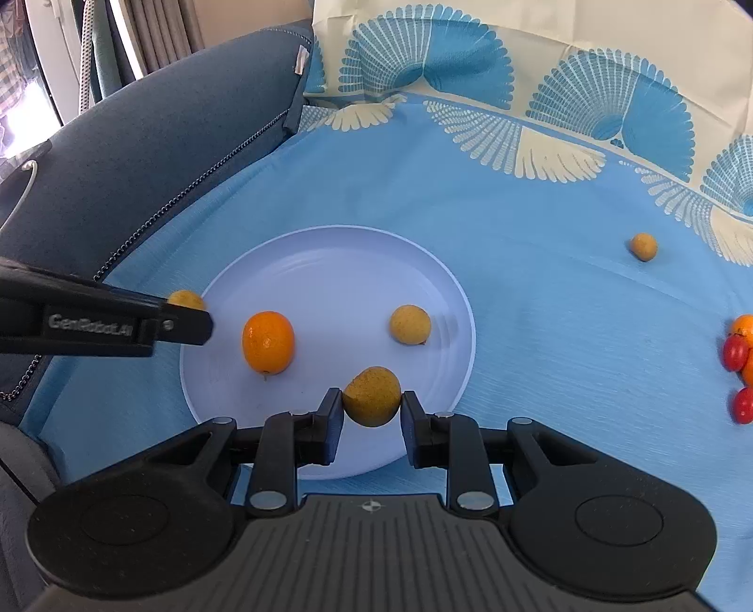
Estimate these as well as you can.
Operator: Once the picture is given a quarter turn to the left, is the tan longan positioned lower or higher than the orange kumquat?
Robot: Higher.
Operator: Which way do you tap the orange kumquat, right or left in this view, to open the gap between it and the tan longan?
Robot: Left.
